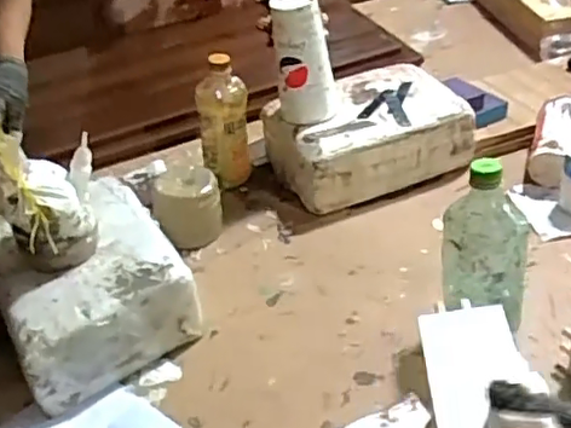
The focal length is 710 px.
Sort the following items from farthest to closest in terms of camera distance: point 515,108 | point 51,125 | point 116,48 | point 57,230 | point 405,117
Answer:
1. point 116,48
2. point 51,125
3. point 515,108
4. point 405,117
5. point 57,230

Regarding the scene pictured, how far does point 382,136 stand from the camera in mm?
1006

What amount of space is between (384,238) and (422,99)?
24.2 cm

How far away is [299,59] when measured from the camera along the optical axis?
1.007 m

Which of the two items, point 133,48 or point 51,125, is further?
point 133,48

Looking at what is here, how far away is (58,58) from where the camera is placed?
1.536 meters

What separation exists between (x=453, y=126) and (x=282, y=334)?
1.415 ft

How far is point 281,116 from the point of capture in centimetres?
107.4

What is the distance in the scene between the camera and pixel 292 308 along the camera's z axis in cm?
86.9

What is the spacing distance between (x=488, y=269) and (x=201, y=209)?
0.428 m

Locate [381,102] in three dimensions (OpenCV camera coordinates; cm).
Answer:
(14.6, -17.0, 108.8)

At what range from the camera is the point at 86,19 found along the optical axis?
1561mm

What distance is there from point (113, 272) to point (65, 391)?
0.442 ft

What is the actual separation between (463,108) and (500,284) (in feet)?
1.358

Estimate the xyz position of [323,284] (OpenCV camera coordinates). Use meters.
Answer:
(0.048, 0.089, 0.899)

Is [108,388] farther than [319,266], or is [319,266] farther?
[319,266]

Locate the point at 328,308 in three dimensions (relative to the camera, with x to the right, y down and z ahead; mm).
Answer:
(52, 115, 861)

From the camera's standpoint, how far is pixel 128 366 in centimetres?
78.2

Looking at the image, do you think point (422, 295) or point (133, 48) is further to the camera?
point (133, 48)

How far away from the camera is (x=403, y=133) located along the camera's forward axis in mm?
1013

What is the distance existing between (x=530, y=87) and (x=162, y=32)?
2.587 ft

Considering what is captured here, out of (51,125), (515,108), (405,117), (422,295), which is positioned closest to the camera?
(422,295)

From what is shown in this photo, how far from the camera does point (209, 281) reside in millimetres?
914
